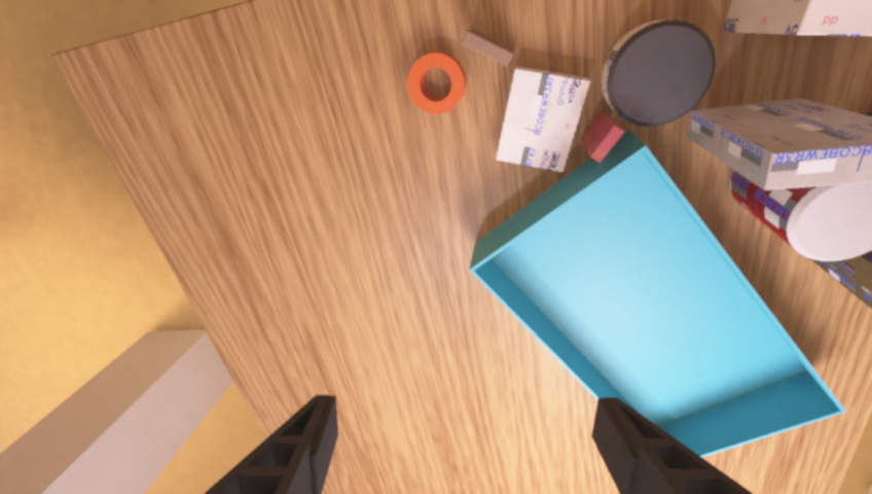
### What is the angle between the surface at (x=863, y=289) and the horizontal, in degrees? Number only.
90

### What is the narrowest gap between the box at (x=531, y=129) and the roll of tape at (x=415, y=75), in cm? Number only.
4.4

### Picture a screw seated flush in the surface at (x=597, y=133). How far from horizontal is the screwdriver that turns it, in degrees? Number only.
0

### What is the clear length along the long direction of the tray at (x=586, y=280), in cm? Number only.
37.9

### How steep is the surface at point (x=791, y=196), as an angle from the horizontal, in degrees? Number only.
90

